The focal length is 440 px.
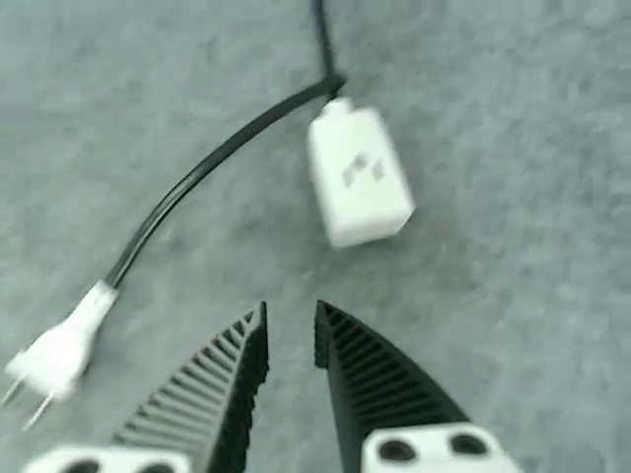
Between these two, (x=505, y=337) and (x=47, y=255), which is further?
(x=505, y=337)

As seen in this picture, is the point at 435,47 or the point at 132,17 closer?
the point at 132,17

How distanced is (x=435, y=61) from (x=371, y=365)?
6.08 inches

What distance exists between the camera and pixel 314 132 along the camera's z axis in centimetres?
17.1

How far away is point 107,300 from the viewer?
0.171 metres

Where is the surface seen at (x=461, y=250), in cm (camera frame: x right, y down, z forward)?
(6.5, 0.6, 19.6)

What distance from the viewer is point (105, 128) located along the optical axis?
178 millimetres

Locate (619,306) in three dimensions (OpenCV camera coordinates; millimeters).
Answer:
(141, 32, 205)

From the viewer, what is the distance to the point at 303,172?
0.618ft

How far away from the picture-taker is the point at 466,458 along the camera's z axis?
0.072 m

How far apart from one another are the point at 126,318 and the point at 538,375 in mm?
175

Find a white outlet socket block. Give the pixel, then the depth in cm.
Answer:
(357,186), 16.6 cm

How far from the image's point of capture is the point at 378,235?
17.5cm

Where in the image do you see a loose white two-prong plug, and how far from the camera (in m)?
[58,357], 0.155 m

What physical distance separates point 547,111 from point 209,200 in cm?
16.0

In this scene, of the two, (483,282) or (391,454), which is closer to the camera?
(391,454)

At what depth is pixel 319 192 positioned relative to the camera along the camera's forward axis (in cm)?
17.4

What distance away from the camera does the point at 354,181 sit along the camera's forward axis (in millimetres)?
166

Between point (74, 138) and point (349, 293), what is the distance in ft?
0.414

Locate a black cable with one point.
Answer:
[212,163]
